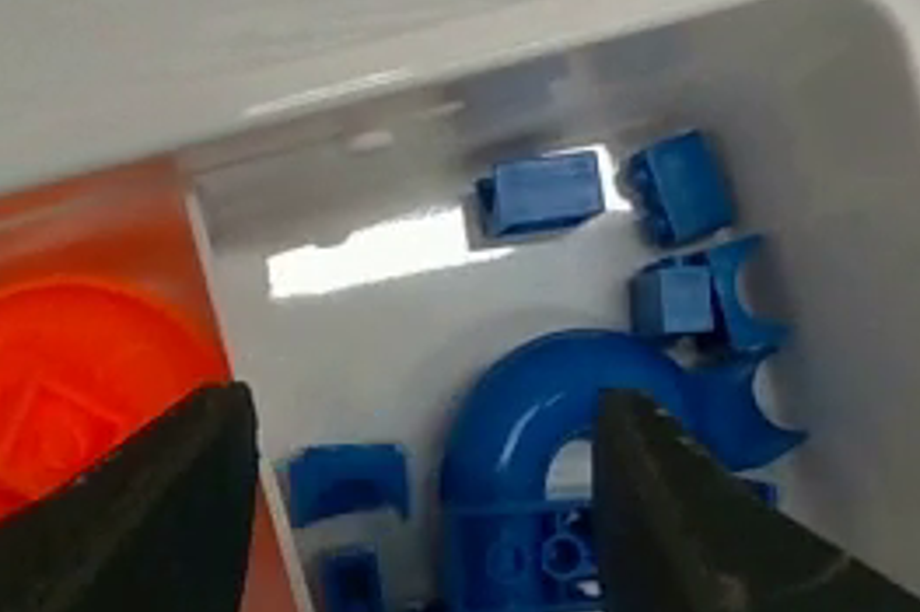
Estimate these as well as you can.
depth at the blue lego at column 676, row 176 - 8.3 in
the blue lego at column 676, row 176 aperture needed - 0.5 in
